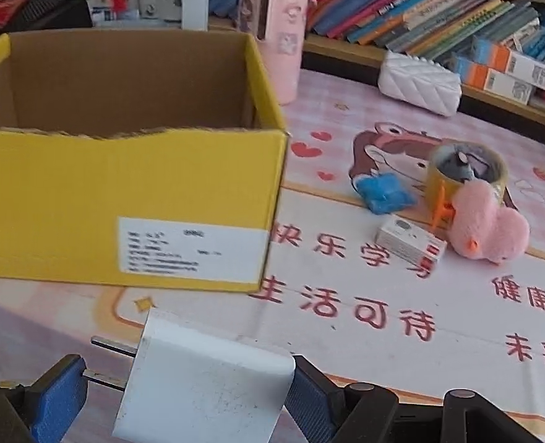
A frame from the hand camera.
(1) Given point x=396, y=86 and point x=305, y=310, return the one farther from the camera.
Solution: point x=396, y=86
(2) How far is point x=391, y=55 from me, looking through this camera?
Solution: about 643 millimetres
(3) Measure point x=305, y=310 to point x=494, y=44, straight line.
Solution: about 595 millimetres
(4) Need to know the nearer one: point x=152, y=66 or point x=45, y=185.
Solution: point x=45, y=185
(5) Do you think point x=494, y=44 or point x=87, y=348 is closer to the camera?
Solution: point x=87, y=348
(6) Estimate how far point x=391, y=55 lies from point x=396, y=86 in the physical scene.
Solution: about 54 millimetres
